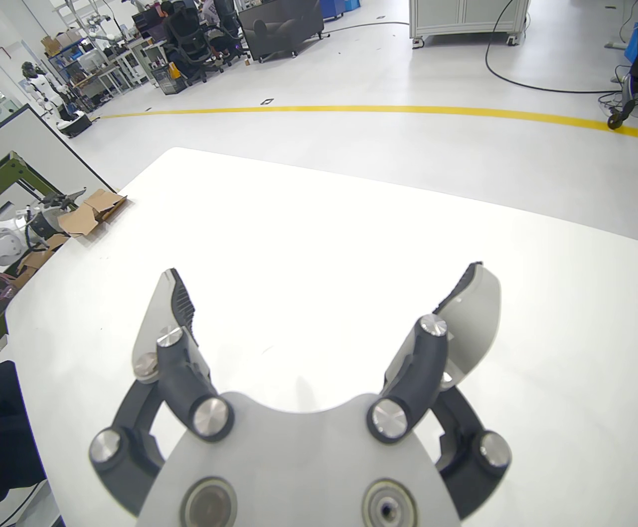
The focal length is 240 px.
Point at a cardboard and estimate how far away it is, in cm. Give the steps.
Position in the image: (96, 209)
Edge pixels: (65, 231), (117, 194)
Span in the image = √((117 − 65)² + (231 − 194)²) = 64 px
Real span ≈ 14.9 cm
Distance from the camera = focal length × real span ÷ span in the image = 240 × 14.9 ÷ 64 = 55.9 cm
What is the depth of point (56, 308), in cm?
43.7
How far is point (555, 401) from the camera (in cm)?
17.4
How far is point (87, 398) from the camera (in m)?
0.307
